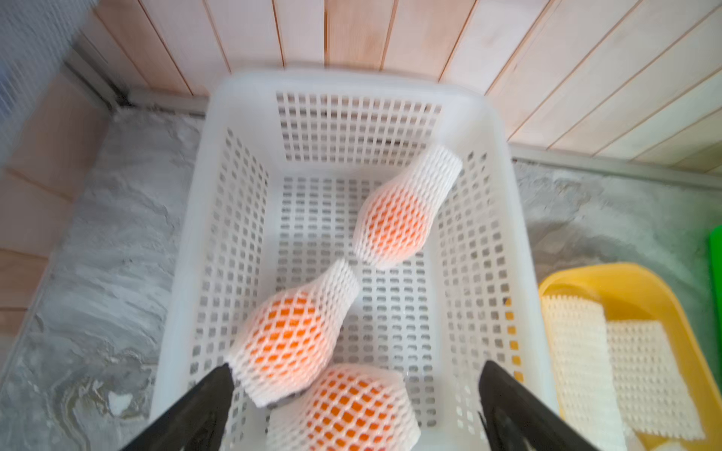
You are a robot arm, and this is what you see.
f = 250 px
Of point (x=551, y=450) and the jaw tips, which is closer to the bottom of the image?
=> point (x=551, y=450)
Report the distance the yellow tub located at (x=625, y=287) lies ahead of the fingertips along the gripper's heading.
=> 14.2 cm
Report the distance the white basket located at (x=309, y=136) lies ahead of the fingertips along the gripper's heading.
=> 21.1 cm
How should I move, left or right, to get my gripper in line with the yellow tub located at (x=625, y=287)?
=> right
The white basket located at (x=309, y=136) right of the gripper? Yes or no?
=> no
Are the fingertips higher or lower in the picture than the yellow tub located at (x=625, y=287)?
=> lower
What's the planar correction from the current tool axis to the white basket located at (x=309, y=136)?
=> left: 4.6 cm; up: 5.1 cm
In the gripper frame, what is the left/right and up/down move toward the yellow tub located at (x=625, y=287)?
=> right: 27.6 cm; down: 7.6 cm
